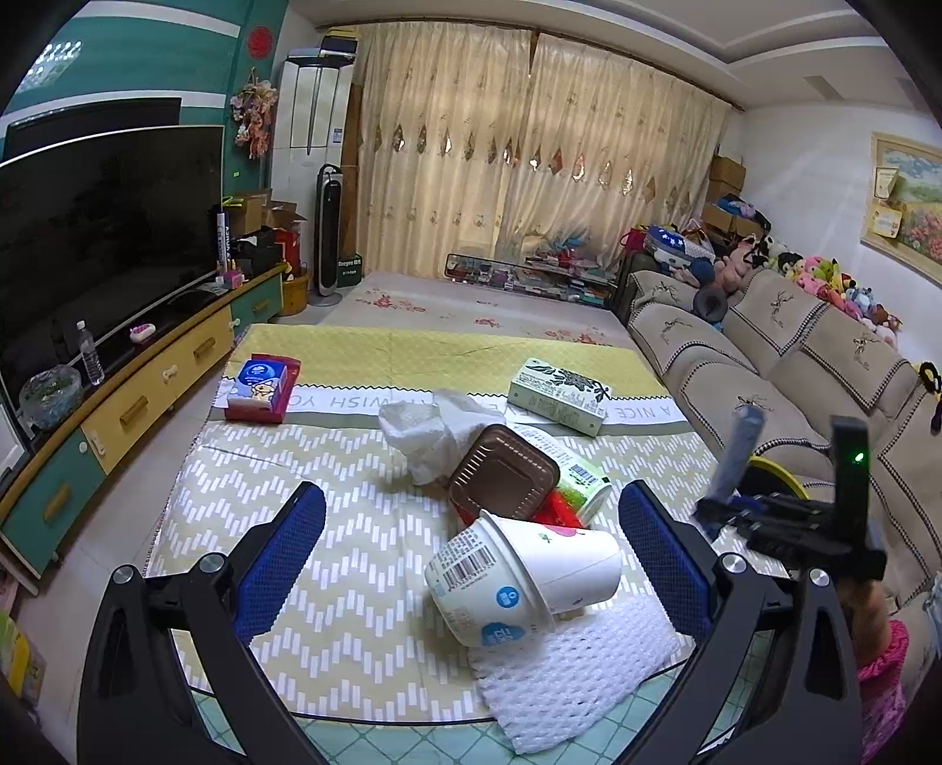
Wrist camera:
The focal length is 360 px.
If the red tissue box at (x=258, y=386) were nudged toward the picture's centre line, which way would it travel, right or left?
A. left
B. right

B

In a nearest-first ordering of the green-labelled cup at (x=580, y=474) and the white paper cup at (x=524, y=579) by distance from the camera, would placing the white paper cup at (x=524, y=579) second be correct or wrong?
A. correct
B. wrong

B

